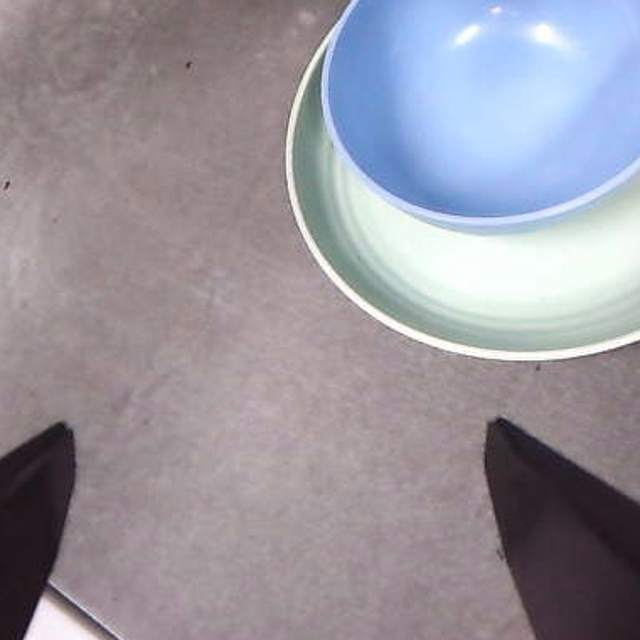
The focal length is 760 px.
<question>Scanning sideways across the image, starting from which edge, left or right, would the bowl at (499, 88) turn up sooner?</question>
<answer>right</answer>
<question>To slide the green plate at (597, 282) to the nearest side edge of the photo, which way should it move, right or left?</question>
<answer>right</answer>
